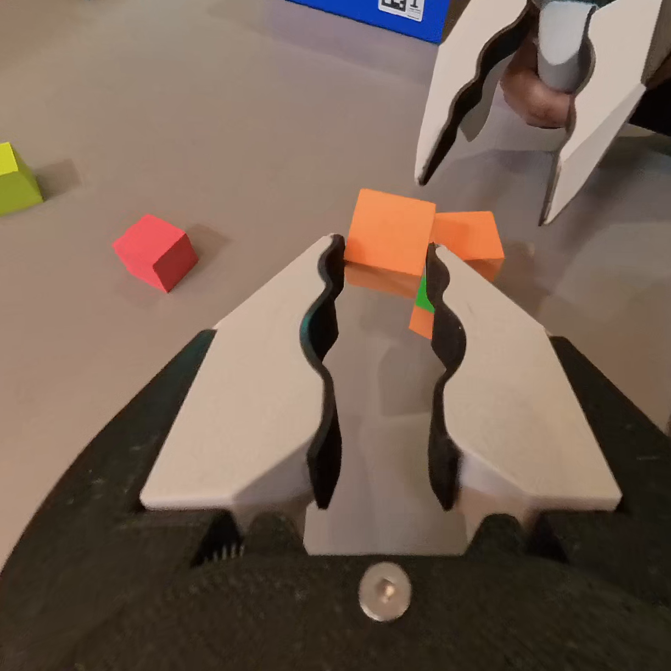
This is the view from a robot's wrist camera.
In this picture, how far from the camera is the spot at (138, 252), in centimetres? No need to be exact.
23

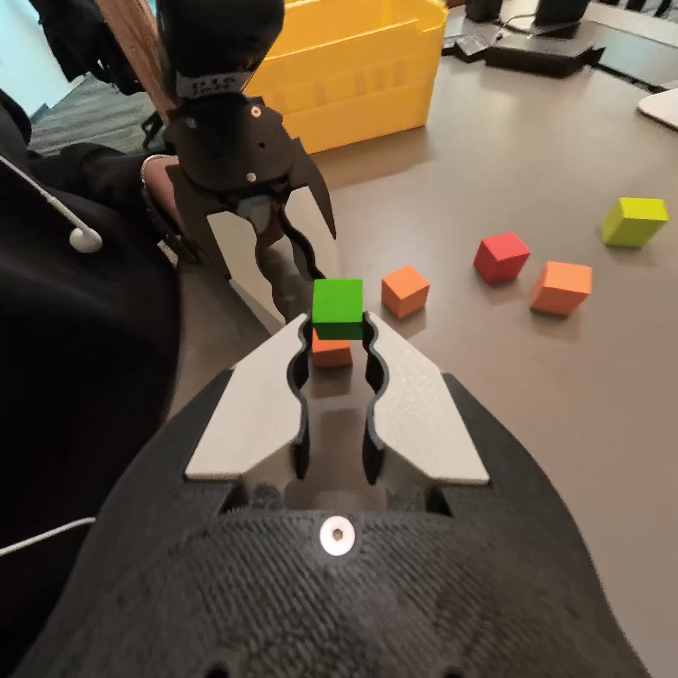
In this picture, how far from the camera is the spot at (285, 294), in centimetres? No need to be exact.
26

